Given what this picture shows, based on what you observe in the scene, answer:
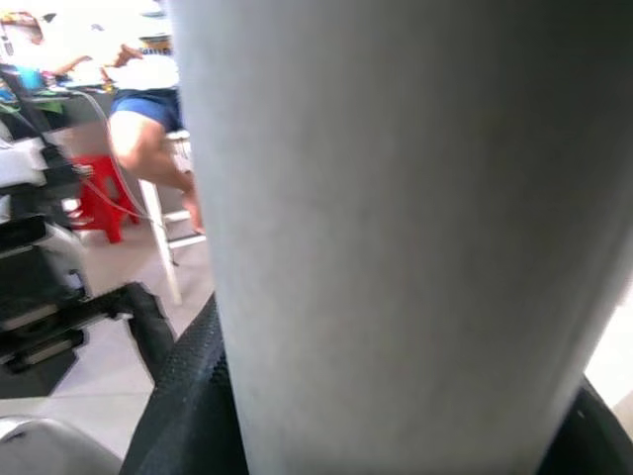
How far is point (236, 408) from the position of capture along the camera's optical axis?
0.198ft

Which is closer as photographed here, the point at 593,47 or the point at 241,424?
the point at 593,47

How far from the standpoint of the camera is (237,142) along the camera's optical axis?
45 millimetres

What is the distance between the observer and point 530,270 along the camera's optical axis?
0.045 meters

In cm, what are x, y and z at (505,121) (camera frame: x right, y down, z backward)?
(1.9, -1.1, -3.9)

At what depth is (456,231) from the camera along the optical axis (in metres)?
0.044

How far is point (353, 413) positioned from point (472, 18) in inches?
1.93

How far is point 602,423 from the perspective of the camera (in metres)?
0.061

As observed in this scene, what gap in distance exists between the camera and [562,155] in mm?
41

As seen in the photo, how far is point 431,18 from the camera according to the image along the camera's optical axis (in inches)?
1.47

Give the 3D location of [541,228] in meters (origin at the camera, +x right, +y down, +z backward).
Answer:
(0.024, -0.001, -0.043)

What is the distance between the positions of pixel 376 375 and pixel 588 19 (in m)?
0.044

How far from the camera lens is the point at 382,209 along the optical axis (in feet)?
0.142

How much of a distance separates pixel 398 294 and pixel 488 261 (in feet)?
0.035

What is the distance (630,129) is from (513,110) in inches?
0.55
